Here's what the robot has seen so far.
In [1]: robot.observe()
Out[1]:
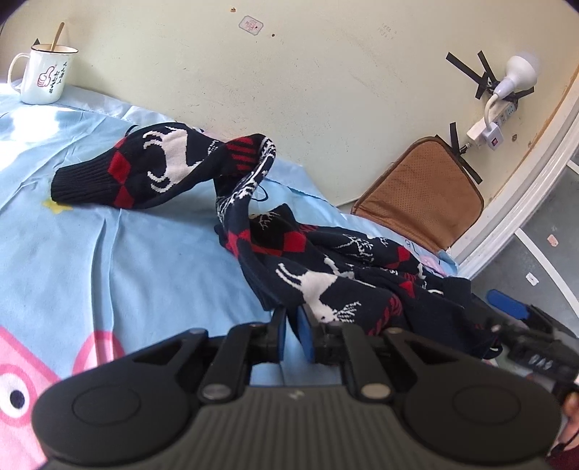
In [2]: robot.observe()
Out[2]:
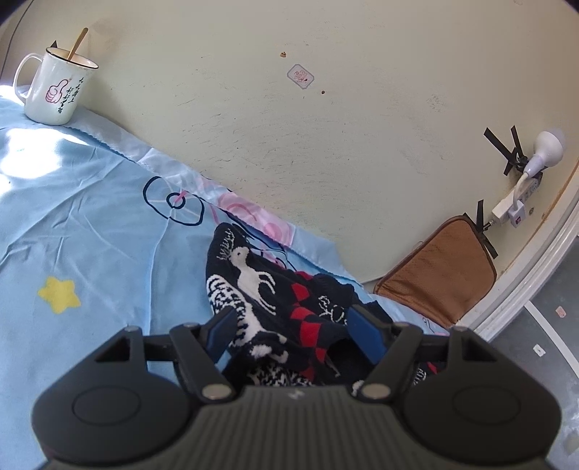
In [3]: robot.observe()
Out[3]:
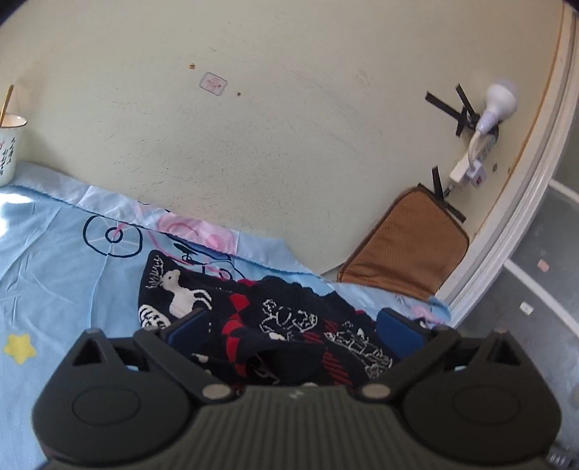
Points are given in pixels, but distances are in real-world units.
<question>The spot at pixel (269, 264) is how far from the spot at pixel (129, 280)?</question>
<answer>22.1 centimeters</answer>
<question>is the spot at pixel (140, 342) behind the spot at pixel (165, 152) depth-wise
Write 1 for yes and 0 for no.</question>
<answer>0</answer>
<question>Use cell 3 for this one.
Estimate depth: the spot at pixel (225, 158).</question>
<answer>35.7 centimeters</answer>
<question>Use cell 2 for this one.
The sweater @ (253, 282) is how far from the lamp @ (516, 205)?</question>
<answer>52.8 centimeters</answer>
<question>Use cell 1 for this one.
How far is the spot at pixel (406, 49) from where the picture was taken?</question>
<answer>34.6 centimeters</answer>
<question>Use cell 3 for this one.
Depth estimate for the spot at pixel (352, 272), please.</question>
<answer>52.9 centimeters</answer>
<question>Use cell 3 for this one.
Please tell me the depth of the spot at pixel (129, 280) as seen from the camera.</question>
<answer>22.8 centimeters</answer>
